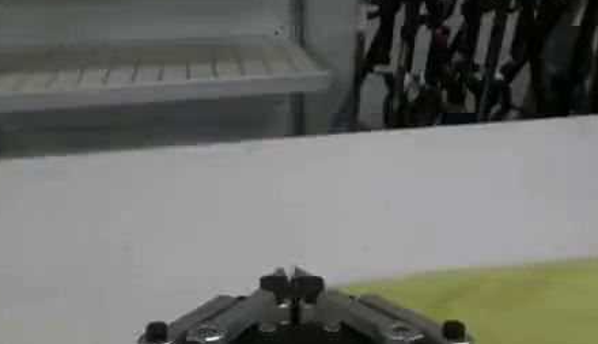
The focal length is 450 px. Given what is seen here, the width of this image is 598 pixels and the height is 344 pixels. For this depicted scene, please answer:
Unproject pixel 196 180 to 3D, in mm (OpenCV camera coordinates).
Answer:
(-98, 8, 421)

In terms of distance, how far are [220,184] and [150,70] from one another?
2.112ft

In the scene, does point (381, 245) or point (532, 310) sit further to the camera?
point (381, 245)

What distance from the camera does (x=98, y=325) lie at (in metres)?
0.262

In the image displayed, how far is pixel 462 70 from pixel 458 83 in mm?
35

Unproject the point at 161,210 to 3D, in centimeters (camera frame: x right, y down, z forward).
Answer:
(-11.8, 3.2, 37.5)

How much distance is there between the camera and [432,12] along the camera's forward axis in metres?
1.021

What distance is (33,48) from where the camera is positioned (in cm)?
109.4

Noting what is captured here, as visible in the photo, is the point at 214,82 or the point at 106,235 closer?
the point at 106,235

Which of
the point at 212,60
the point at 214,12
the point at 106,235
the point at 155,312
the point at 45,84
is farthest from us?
the point at 214,12

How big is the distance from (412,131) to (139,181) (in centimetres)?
31.5

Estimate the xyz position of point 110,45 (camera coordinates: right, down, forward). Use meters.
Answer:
(-0.487, -0.326, 1.119)

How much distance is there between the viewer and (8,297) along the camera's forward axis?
0.278 m

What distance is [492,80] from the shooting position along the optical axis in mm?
1241

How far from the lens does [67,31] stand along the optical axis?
1.125m

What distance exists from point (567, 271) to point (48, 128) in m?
1.243

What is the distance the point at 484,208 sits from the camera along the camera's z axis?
399 millimetres

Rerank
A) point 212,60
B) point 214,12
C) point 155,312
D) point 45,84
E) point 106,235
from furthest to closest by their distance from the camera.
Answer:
point 214,12
point 212,60
point 45,84
point 106,235
point 155,312

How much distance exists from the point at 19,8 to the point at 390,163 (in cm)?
108.0

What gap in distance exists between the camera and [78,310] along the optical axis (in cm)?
27.1

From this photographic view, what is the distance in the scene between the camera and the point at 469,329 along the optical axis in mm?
278

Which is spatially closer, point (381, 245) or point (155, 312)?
point (155, 312)

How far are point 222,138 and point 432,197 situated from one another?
38.51 inches
